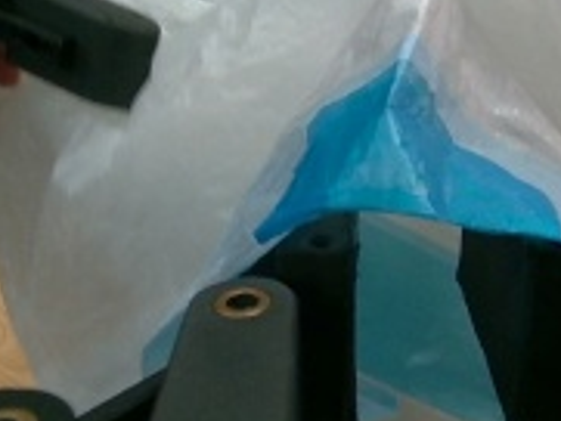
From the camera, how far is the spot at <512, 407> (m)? The camera is 0.082m from the spot at <512, 407>.
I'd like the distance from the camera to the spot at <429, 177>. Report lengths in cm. Approximately 8.0cm.
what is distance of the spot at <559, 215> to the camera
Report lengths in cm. Its depth is about 7.9cm.
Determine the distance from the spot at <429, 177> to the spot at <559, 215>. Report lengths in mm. The distance is about 16mm.
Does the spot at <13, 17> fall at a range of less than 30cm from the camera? Yes.
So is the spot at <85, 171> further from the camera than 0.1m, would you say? Yes.
